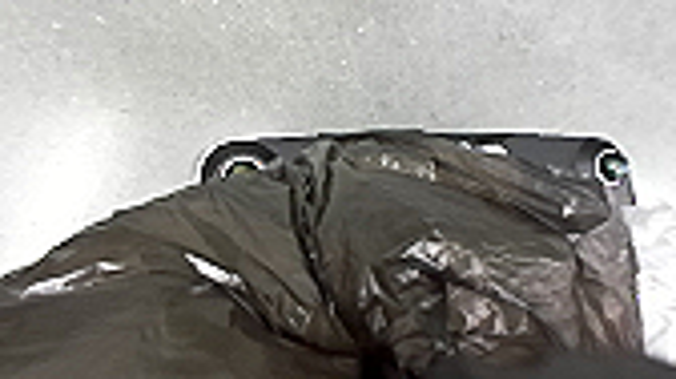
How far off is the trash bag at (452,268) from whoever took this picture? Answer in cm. Approx. 12.1 centimeters
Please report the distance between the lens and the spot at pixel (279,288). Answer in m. Approx. 0.129 meters
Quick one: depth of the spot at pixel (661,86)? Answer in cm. Approx. 101.7 centimeters
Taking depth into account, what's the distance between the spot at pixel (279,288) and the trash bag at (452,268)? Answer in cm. Approx. 6.0 centimeters
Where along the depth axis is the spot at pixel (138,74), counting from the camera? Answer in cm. Approx. 68.1 centimeters
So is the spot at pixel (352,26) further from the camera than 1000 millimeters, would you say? No
